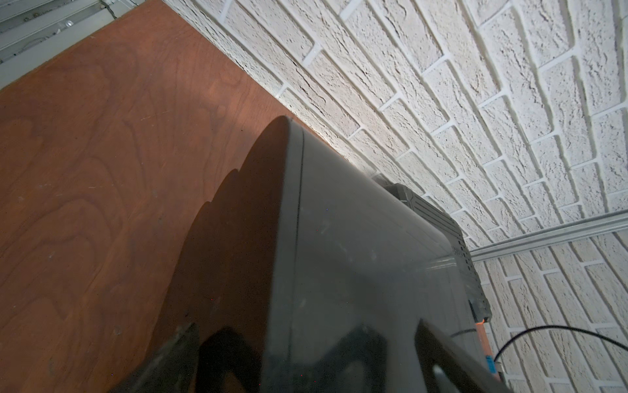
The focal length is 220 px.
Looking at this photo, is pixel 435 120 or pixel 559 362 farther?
pixel 559 362

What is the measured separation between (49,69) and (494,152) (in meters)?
0.741

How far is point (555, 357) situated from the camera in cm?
60.9

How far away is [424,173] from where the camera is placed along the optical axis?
580mm

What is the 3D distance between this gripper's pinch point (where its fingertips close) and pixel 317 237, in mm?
36

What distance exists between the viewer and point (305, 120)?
0.488 m

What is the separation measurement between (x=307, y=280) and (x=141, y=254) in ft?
0.624

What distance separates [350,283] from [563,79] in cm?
56.2

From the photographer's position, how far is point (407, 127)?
486mm

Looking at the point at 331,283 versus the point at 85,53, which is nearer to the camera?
the point at 331,283

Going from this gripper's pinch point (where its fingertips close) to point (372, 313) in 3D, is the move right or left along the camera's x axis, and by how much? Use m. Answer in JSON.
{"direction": "right", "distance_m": 0.030}

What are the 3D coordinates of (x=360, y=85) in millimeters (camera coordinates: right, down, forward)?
(99, -212, 427)

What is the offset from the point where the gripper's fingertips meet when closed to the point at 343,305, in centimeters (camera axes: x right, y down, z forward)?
(1.5, -0.8, 0.2)

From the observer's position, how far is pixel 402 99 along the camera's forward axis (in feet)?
1.445

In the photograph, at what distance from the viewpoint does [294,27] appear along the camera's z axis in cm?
36.6

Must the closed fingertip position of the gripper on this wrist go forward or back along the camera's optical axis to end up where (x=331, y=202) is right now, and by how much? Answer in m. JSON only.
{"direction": "forward", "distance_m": 0.022}

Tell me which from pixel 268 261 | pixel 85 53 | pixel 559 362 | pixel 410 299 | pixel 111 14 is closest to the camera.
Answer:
pixel 268 261

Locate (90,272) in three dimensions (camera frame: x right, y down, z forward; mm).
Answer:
(-175, 52, 176)

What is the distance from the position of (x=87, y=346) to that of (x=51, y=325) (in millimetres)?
27

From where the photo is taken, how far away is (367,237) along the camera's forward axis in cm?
12.6

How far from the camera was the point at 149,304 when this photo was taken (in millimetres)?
192

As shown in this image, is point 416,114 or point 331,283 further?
point 416,114

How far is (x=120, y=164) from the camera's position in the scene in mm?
218

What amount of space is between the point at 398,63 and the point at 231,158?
331 millimetres

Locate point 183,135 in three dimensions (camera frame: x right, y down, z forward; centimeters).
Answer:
(-15.6, -7.8, 27.4)

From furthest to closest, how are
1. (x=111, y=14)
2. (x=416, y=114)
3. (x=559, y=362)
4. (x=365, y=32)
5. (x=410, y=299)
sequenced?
(x=559, y=362), (x=416, y=114), (x=365, y=32), (x=111, y=14), (x=410, y=299)

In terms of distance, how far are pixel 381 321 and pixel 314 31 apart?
413 millimetres
